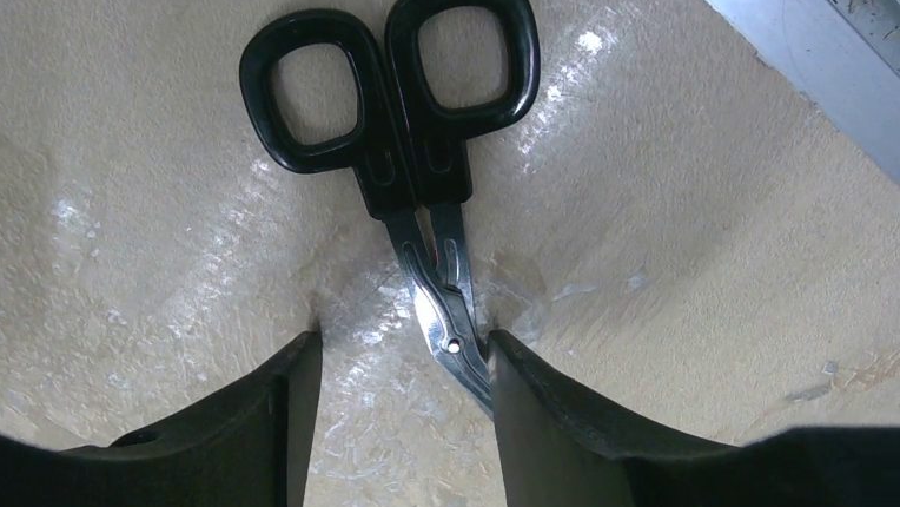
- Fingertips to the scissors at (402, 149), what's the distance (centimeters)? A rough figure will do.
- 6 cm
